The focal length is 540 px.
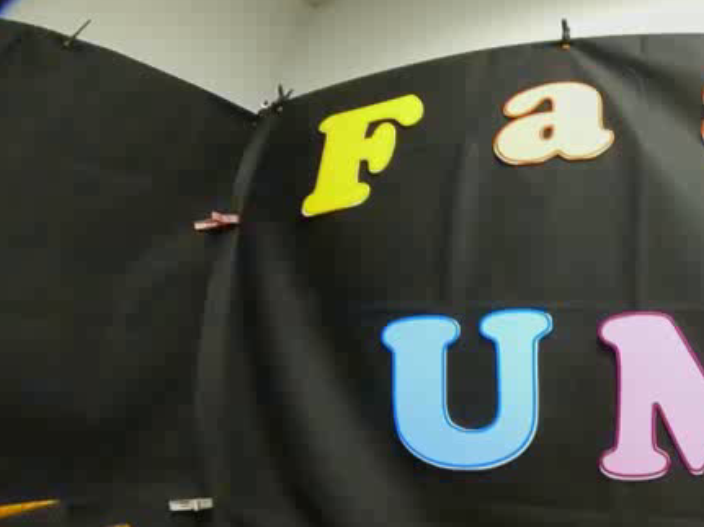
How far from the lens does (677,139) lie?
872 mm

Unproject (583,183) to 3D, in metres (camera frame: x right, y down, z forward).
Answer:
(0.422, -0.188, 0.938)

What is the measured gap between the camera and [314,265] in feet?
3.869

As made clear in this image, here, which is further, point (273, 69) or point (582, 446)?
point (273, 69)

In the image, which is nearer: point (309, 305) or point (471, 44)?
point (309, 305)

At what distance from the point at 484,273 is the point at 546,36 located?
79.9cm

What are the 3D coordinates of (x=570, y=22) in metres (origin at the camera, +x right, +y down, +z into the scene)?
(0.471, -0.779, 1.229)

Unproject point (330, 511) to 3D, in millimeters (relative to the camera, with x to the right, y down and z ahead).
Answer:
(-71, 494, 878)

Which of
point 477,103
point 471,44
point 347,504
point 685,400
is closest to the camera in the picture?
point 685,400

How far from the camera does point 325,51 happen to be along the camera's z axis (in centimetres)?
169.6

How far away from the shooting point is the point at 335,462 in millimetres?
916

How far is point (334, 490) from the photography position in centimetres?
88.9

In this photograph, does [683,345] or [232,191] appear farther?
[232,191]

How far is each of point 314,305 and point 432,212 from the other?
1.043 ft

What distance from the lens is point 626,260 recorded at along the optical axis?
82.9 centimetres

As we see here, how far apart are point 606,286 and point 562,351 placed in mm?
153

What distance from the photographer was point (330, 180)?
1.239 m

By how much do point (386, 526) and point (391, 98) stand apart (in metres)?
1.106

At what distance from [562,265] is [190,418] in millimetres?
795

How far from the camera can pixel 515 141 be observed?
1.075 metres

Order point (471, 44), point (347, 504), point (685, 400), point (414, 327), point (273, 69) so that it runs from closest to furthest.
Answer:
point (685, 400) < point (347, 504) < point (414, 327) < point (471, 44) < point (273, 69)

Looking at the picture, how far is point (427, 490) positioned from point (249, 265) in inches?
25.12

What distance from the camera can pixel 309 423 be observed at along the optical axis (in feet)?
3.121
